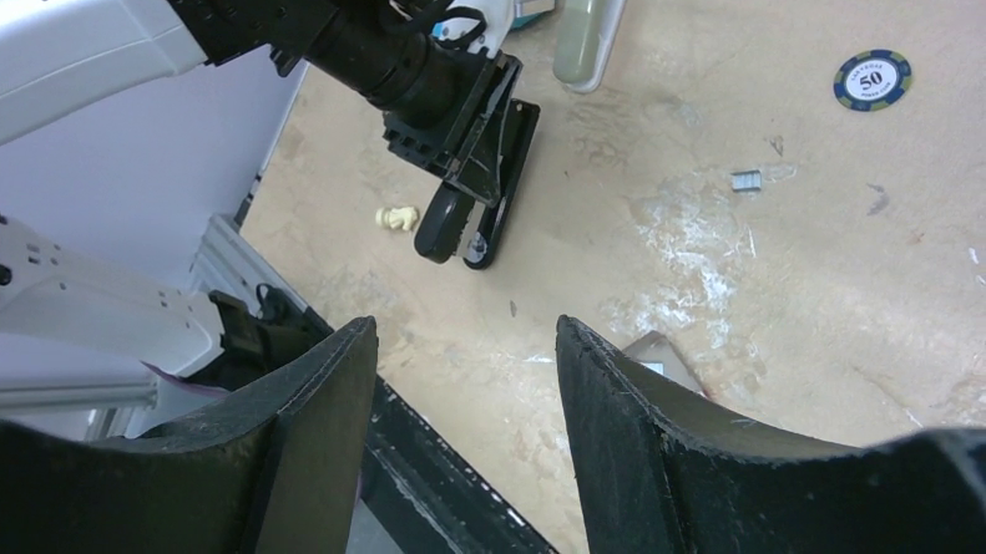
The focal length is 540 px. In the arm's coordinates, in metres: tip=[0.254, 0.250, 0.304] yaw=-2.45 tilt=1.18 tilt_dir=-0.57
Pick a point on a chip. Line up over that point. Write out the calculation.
Chip: pixel (874, 77)
Where the gripper would land: (709, 388)
Offset right in the image ≈ 0.125 m
Offset up in the image ≈ 0.190 m
Image right, in the arm's axes = (cos(yaw), sin(yaw)) = (cos(-2.45), sin(-2.45)) = (-0.770, -0.638)
Image up, in the arm's axes = (-sin(yaw), cos(yaw)) = (0.638, -0.770)
Move = offset right * image right + offset up * image up = 0.125 * (-0.770, -0.638) + 0.190 * (0.638, -0.770) = (0.025, -0.226) m
New position = tip + move = (0.254, 0.250) + (0.025, -0.226) = (0.279, 0.024) m
Distance to move = sqrt(0.025^2 + (-0.226)^2) = 0.227 m
Lined up to begin with (within 0.02 m)? 0.227 >= 0.02, so no
